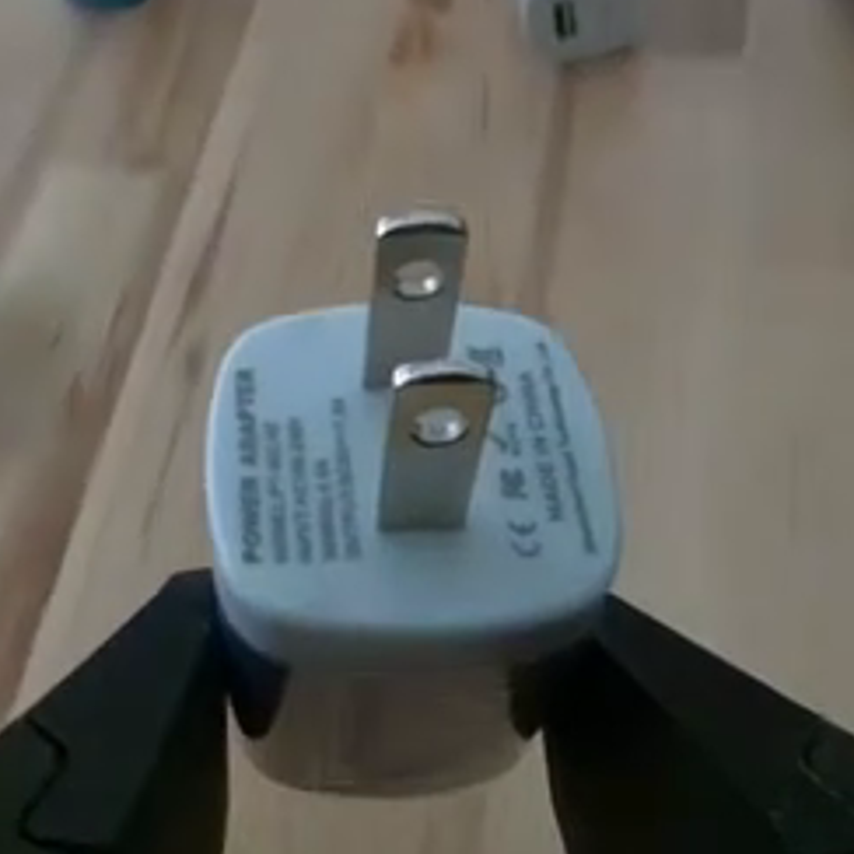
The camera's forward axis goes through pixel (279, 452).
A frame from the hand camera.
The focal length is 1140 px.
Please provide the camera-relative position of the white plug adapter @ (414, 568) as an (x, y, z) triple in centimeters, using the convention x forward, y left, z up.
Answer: [7.5, -0.9, -0.8]
